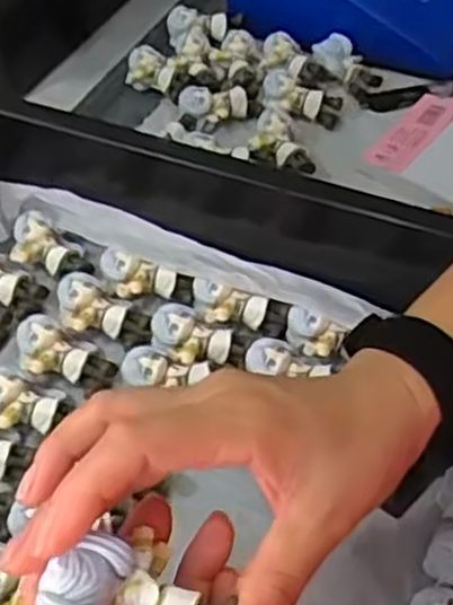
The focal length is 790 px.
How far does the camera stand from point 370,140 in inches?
23.66

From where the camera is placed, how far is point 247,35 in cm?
63.7

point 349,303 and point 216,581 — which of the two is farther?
point 349,303

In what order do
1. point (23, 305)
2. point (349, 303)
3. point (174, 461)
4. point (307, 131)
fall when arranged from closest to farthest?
point (174, 461), point (349, 303), point (23, 305), point (307, 131)

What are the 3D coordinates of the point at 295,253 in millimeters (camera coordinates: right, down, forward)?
(43, -29, 493)

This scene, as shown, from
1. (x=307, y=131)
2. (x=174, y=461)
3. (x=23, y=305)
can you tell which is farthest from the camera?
(x=307, y=131)

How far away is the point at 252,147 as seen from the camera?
577 mm

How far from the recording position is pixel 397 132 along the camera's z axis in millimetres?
577

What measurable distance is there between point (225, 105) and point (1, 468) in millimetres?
314

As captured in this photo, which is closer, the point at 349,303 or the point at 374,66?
the point at 349,303

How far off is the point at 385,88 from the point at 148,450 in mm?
439

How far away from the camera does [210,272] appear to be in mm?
489

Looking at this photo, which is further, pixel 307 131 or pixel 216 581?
pixel 307 131

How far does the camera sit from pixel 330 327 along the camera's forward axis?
45.7 centimetres

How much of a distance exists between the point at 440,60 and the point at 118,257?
0.281 meters

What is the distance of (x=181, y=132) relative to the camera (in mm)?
586

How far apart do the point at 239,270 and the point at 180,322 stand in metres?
0.050

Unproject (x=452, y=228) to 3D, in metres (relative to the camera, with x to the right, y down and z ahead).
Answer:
(0.120, -0.038, 0.418)

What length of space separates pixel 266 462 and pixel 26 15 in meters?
0.484

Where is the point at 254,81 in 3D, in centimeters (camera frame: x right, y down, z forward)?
(2.2, -16.2, 61.3)

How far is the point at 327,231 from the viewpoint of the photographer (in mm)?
497

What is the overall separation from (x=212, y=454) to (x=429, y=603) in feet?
0.528

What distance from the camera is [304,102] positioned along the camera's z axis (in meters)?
0.597
